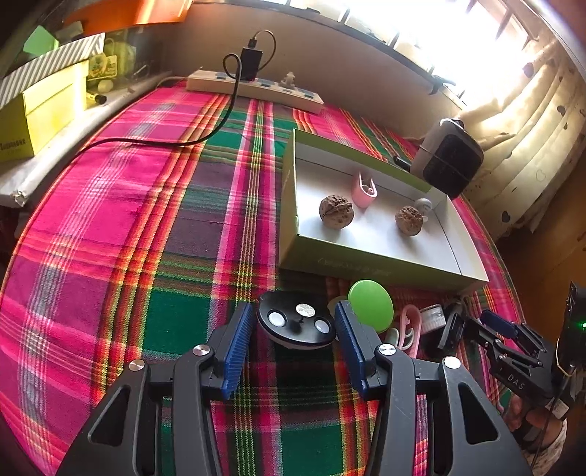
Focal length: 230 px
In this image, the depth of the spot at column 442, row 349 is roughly 13 centimetres.
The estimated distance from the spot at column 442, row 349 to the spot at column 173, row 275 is 20 centimetres.
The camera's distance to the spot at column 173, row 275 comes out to 12 centimetres.
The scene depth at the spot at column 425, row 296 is 18 centimetres.
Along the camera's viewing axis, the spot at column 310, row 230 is 18 centimetres out.
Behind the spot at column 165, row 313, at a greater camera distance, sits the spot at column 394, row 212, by 13 centimetres.
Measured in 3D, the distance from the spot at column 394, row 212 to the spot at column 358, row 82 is 43 centimetres.
